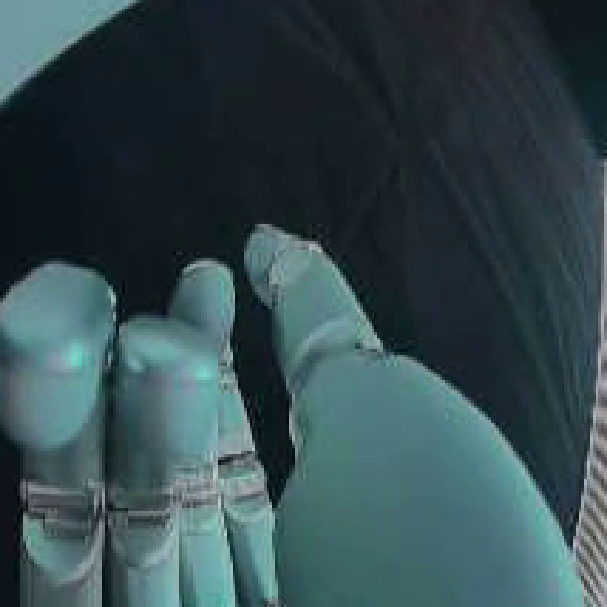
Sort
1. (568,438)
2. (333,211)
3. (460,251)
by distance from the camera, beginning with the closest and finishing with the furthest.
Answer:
1. (333,211)
2. (460,251)
3. (568,438)

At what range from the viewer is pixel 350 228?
2.659 feet

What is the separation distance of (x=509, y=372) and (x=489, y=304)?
0.20 metres

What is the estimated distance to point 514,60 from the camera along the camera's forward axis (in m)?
1.61

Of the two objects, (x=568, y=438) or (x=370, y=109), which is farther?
(x=568, y=438)

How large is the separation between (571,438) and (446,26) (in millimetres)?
1443

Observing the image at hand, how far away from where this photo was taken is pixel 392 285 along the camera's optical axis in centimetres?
85.7

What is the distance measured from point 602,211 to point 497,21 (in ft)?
4.92

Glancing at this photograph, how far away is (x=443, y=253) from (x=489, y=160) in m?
0.47

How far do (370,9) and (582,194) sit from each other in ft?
5.91

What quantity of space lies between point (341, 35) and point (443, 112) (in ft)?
1.29

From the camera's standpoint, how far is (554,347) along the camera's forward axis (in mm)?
1374

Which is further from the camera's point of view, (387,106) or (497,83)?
(497,83)

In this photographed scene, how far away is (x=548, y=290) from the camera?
140.1cm

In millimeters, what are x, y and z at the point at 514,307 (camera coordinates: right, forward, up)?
(715, 1192, 10)

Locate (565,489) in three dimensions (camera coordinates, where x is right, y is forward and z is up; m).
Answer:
(1.144, 1.332, -0.593)

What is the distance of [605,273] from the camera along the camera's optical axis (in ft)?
6.77

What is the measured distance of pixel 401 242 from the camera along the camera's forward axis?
0.90 m

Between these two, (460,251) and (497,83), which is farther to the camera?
(497,83)

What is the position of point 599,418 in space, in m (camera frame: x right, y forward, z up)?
(1.545, 1.595, -0.408)

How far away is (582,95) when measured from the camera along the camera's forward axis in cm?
242.4

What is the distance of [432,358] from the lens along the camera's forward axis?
90.2 cm

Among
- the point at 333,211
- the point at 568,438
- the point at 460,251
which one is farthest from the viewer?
the point at 568,438
